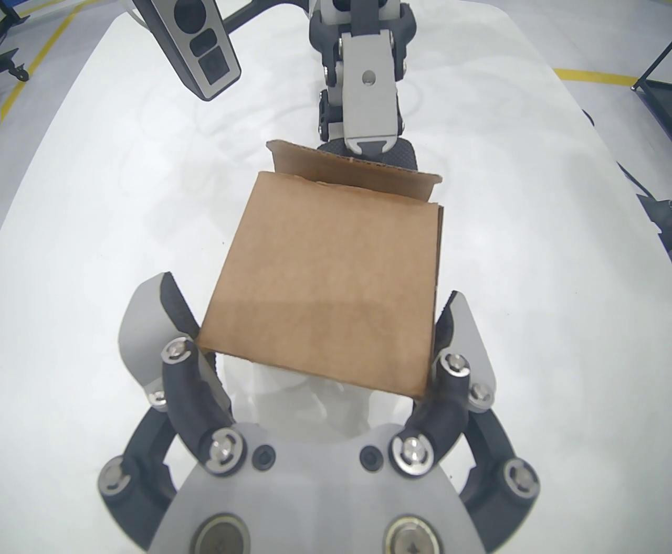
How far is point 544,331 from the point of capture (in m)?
0.171

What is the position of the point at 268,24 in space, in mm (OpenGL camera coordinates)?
(-70, 335, -307)

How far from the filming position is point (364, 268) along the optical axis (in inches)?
4.02

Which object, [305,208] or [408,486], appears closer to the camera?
[408,486]

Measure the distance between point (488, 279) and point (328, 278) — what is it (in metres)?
0.149

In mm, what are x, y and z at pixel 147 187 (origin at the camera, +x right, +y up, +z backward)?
(-151, 81, -211)

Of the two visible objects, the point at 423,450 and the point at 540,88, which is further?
the point at 540,88

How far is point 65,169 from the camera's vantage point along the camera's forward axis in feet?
0.719

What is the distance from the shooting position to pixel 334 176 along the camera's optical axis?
11.5 cm

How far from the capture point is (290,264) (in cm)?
10.3

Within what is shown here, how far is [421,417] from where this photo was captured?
70 mm

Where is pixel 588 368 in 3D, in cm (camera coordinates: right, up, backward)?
(18.6, -6.1, -16.1)

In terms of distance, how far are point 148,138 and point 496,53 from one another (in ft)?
1.407

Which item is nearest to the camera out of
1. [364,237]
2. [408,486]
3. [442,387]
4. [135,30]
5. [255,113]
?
[408,486]

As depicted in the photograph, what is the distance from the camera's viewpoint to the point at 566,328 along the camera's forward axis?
0.563 ft

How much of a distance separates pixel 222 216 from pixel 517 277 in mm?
234

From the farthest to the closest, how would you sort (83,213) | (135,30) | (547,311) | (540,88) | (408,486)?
1. (135,30)
2. (540,88)
3. (83,213)
4. (547,311)
5. (408,486)

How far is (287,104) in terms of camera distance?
0.250m

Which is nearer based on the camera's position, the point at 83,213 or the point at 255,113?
the point at 83,213

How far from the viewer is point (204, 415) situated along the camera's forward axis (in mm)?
66

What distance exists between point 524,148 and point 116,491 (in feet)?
1.183

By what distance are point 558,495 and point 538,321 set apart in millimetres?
108

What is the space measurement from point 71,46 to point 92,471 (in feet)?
8.685
